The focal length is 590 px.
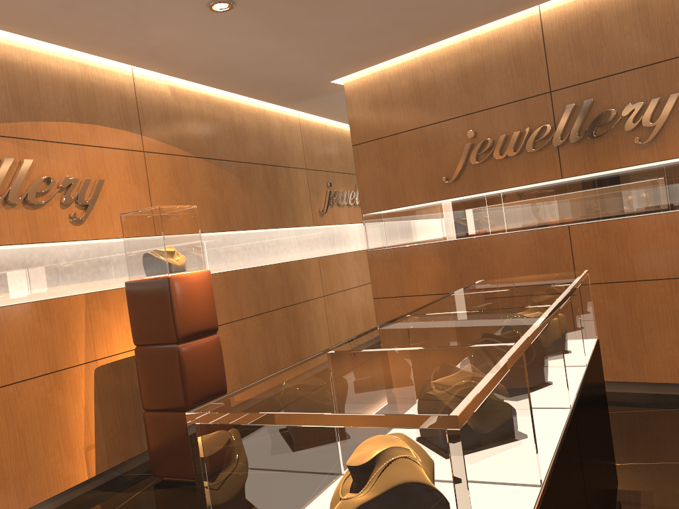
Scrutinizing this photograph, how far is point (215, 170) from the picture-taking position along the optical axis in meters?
5.99

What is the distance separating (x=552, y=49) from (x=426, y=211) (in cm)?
183

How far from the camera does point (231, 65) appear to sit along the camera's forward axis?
5375mm

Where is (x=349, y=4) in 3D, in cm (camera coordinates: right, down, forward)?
(7, -186, 437)

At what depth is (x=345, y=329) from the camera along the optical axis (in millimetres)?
8036

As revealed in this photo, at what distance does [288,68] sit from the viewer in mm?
5680

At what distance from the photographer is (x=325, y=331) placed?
7.56 m

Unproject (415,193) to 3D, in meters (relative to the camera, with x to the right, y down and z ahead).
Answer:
(0.76, -0.62, 5.92)

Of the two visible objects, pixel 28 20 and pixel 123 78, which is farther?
pixel 123 78

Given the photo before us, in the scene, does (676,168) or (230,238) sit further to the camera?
(230,238)

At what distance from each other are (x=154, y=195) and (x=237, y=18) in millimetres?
1738

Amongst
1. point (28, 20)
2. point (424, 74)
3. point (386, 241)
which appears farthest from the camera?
point (386, 241)

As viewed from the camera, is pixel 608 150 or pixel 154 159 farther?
pixel 154 159

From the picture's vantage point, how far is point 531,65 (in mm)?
5092

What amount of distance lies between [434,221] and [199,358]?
107 inches

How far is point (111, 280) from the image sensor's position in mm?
4686

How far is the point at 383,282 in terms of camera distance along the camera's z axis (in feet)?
20.5

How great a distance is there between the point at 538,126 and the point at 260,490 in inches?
183

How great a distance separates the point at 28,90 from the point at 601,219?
4.54m

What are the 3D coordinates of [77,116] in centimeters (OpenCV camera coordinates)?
(-204, -108, 458)

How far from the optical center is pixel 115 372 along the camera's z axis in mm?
4614

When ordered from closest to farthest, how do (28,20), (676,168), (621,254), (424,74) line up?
(28,20) → (676,168) → (621,254) → (424,74)

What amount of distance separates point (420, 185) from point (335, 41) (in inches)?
64.1
